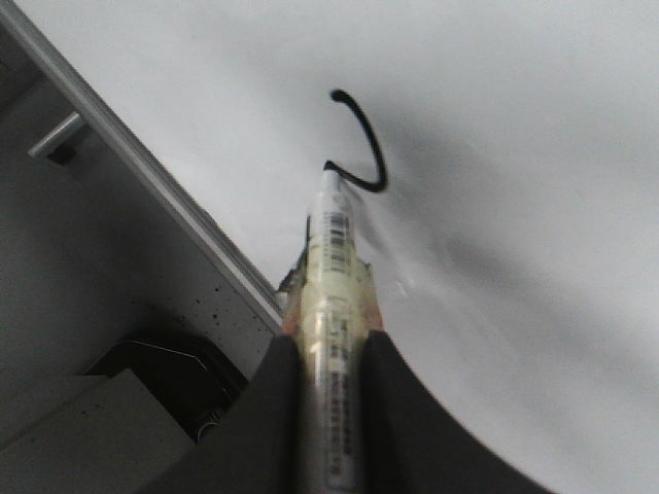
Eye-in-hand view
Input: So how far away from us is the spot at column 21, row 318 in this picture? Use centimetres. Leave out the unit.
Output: 111.7
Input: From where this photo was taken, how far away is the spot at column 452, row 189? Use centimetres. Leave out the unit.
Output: 14.3
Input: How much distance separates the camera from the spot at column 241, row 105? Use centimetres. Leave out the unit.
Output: 18.4
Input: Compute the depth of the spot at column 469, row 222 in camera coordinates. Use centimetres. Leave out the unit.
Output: 14.4
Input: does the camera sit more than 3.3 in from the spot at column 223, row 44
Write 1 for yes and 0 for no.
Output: 1
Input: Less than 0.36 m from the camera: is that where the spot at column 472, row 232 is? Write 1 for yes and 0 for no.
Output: 1
